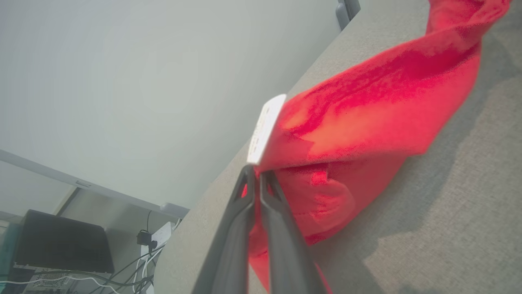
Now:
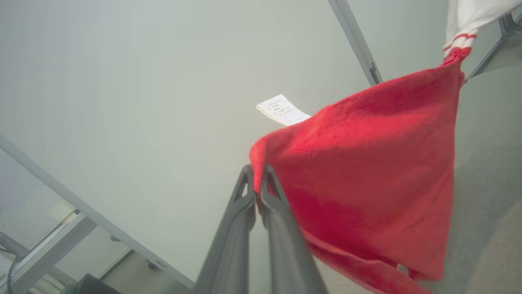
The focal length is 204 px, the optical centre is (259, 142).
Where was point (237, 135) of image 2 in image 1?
[143, 15]
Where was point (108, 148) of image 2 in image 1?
out of view
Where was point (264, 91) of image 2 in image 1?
out of view
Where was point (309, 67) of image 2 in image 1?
out of view
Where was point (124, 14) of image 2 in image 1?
out of view
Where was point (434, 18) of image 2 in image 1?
out of view
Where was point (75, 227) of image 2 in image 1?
out of view
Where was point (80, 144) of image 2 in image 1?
out of view
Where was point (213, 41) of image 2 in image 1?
out of view
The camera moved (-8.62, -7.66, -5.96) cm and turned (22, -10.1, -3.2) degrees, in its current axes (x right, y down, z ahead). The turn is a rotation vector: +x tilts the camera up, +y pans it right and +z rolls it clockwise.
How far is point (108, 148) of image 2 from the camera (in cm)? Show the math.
Same point in image 1: out of view, so can't triangulate
Depth ≈ 45.4 cm
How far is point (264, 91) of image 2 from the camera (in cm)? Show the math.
Same point in image 1: out of view, so can't triangulate
Depth ≈ 60.1 cm
